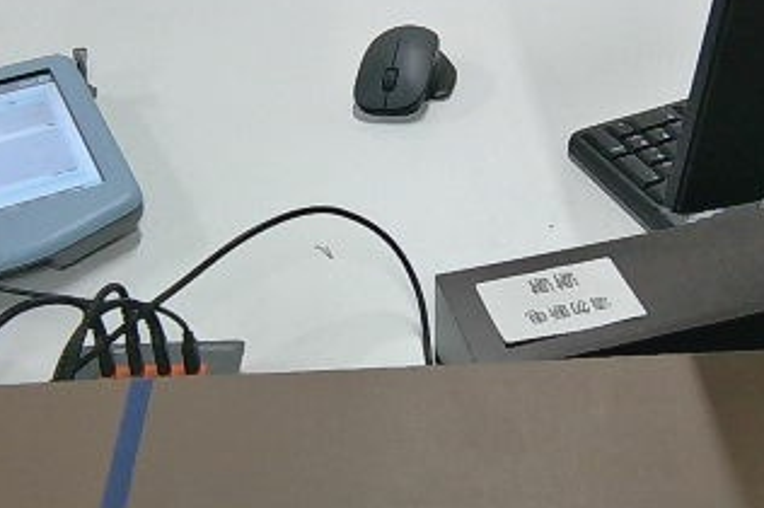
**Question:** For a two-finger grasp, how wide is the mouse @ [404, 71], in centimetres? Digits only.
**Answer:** 7.9

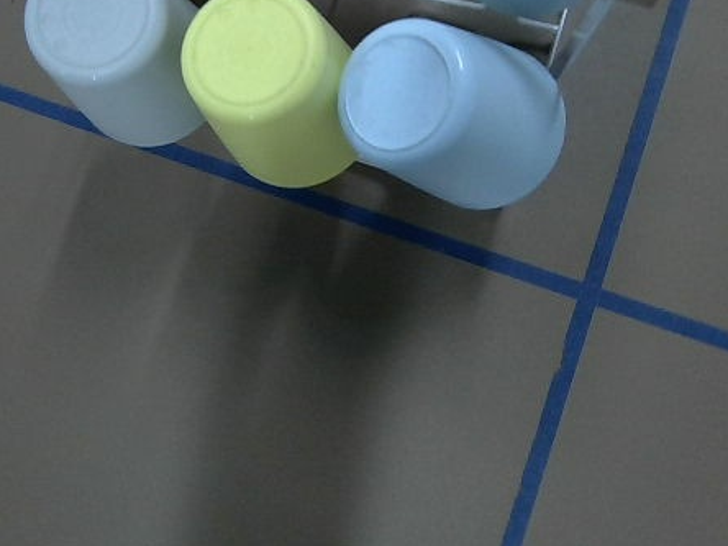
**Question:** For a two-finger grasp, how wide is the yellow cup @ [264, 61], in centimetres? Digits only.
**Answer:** 6.0

